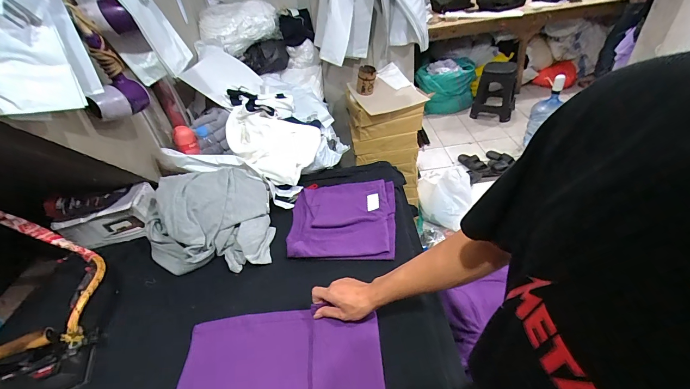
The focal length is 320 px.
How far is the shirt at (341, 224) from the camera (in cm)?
87.6
